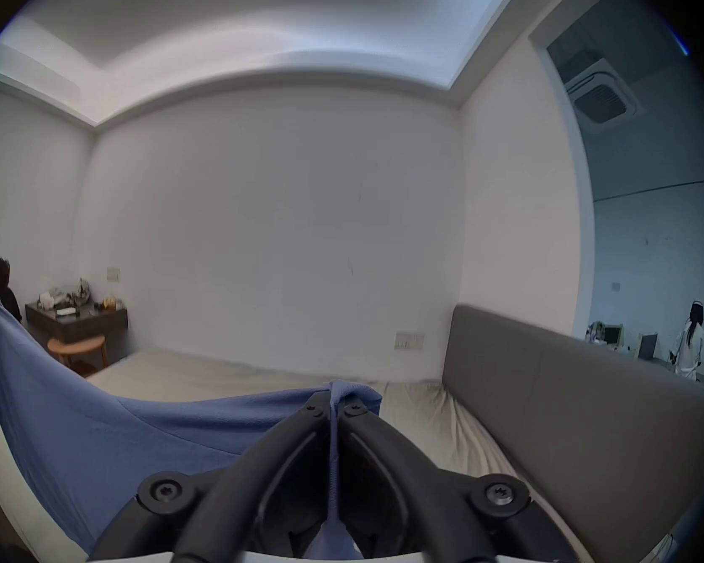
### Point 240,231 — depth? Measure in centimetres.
About 128.4 centimetres

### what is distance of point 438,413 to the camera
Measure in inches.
About 39.5 inches

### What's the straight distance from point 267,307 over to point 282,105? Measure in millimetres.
About 1318 millimetres

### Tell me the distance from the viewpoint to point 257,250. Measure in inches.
About 51.1 inches

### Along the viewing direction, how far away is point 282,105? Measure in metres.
About 1.258 metres

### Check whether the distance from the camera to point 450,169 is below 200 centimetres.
Yes

